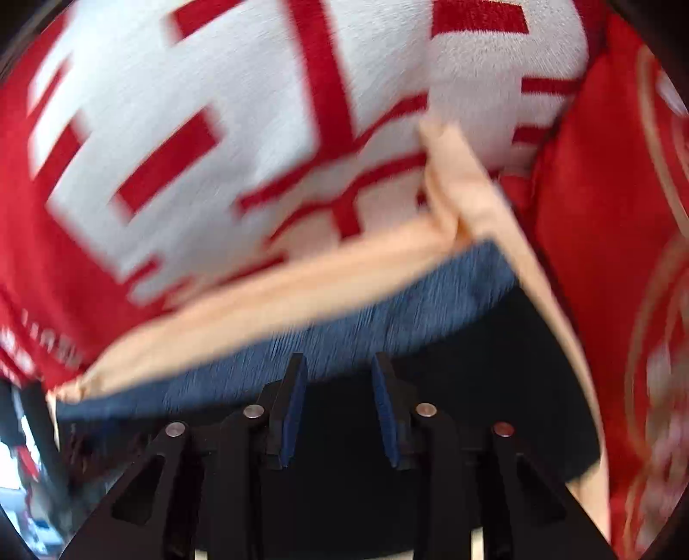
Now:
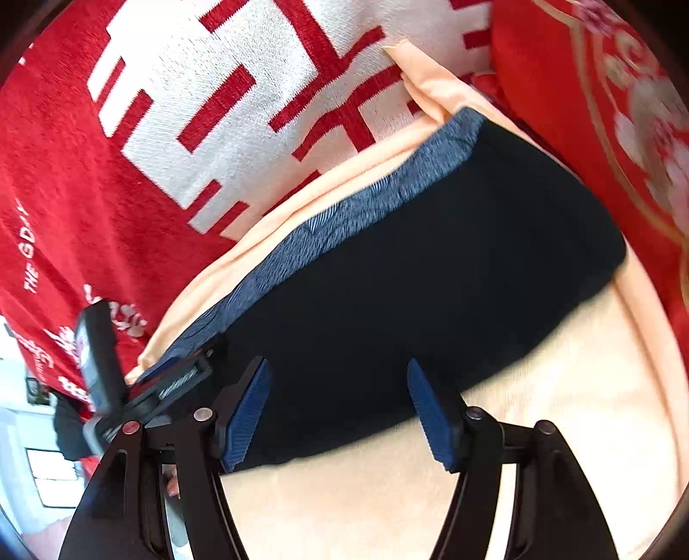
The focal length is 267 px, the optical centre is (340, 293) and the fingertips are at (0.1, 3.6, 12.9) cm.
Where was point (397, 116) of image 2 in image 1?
[398, 205]
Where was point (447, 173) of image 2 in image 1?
[448, 331]
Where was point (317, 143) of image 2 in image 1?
[292, 230]
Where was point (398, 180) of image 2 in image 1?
[386, 315]
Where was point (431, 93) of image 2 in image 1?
[457, 203]
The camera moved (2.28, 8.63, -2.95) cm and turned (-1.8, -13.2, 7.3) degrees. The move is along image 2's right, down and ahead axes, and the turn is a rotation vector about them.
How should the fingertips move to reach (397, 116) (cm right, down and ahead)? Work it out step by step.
Same point in image 1: (398, 205)
Lens distortion: too large to triangulate
Estimated depth ≈ 18.9 cm
Right of the camera ≈ 4.8 cm
Down from the camera ≈ -15.2 cm
From the fingertips = (right, down, depth) − fingertips = (4.8, -15.2, 18.9) − (0.1, 3.6, 12.9) = (4.7, -18.8, 6.0) cm
Between the fingers? no
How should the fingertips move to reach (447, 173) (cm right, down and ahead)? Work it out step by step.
Same point in image 1: (448, 331)
Lens distortion: too large to triangulate
Estimated depth ≈ 15.1 cm
Right of the camera ≈ 7.0 cm
Down from the camera ≈ -7.8 cm
From the fingertips = (right, down, depth) − fingertips = (7.0, -7.8, 15.1) − (0.1, 3.6, 12.9) = (6.9, -11.4, 2.2) cm
Between the fingers? no
